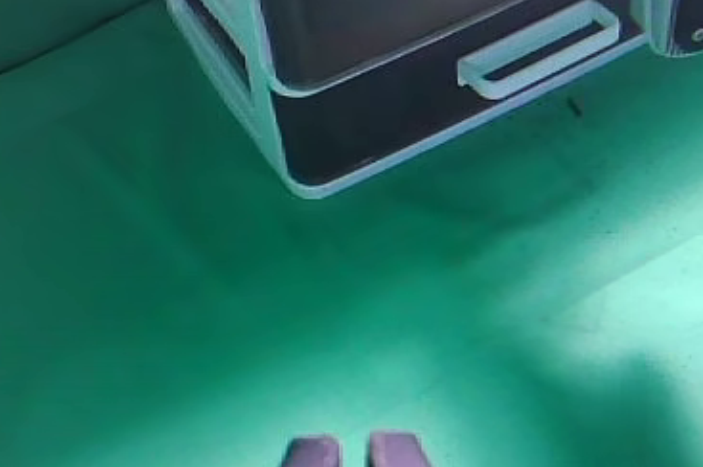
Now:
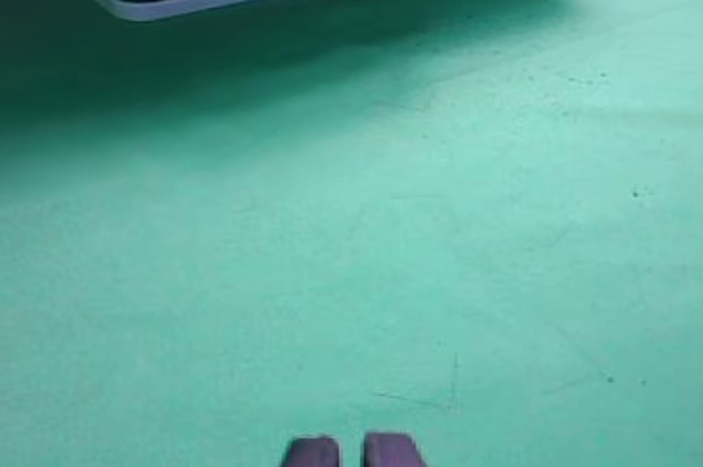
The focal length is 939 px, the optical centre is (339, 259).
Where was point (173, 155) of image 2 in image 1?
[354, 415]
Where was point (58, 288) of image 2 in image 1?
out of view
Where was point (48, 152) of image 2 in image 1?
[247, 413]
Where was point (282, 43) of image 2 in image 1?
[454, 226]
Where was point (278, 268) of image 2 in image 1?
out of view
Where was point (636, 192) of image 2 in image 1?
out of view
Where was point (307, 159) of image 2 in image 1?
[475, 415]
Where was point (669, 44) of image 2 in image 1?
out of view
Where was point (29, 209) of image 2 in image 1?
out of view
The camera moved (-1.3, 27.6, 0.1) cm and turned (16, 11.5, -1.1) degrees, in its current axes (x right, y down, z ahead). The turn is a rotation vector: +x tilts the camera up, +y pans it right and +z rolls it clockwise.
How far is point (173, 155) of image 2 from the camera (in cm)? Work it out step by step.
Same point in image 1: (354, 415)
Lens distortion: small
With the camera's turn undone = (354, 415) rotated by (-16, -11.5, 1.1) degrees = (149, 711)
Shift in y = 711 − 155 = 556 px
Pixels from centre = 711 − 259 = 452 px
Depth = (focal length × move down − pixels from centre × move ahead) / shift = (939 × 27.6 − 452 × 0.1) / 556 = (25916.4 − 45.2) / 556 = 25871.2 / 556 = 46.5 cm
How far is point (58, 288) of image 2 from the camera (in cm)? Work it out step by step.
Same point in image 1: out of view, so can't triangulate
Depth by eye ≈ 38.2 cm
